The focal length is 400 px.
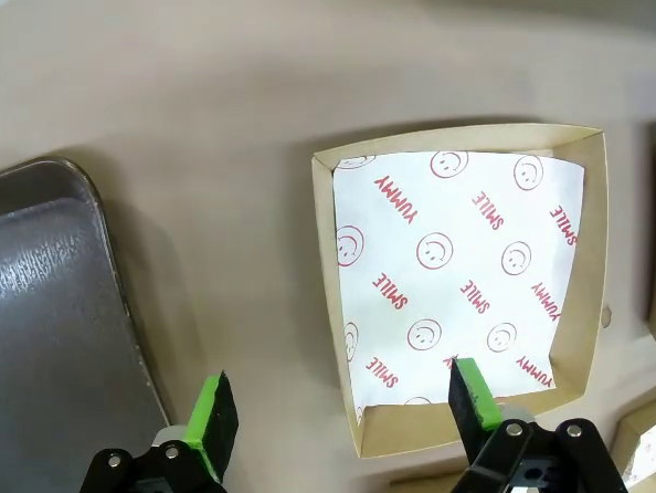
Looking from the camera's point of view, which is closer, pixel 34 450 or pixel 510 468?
pixel 510 468

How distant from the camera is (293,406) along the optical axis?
200 millimetres

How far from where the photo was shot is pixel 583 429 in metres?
0.084

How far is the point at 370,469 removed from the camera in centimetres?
21.5

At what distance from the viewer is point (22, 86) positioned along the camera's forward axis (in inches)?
5.97

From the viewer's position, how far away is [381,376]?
0.198 meters

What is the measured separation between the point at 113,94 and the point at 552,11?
221mm

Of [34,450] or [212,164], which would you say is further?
[34,450]

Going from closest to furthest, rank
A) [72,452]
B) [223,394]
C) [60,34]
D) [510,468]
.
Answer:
[510,468] < [223,394] < [60,34] < [72,452]

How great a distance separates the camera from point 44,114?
0.514 feet

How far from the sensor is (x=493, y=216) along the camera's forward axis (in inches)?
7.12

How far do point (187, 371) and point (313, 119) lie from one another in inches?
5.48

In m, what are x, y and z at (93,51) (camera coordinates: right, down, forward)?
(-0.112, -0.093, 0.152)

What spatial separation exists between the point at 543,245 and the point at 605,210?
0.038 meters

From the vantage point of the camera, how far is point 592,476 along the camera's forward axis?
6.7 centimetres

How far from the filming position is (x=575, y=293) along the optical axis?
18.8 cm

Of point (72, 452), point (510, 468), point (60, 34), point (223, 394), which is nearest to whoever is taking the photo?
point (510, 468)

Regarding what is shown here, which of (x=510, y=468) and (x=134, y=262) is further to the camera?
(x=134, y=262)

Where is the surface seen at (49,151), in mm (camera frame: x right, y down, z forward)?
(-139, -47, 161)

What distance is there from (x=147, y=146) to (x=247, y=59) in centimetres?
5.9

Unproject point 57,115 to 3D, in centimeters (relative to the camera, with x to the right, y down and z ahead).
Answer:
(-13.3, -6.5, 15.7)

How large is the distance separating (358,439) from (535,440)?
0.107 metres

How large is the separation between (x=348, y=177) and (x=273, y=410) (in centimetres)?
12.7
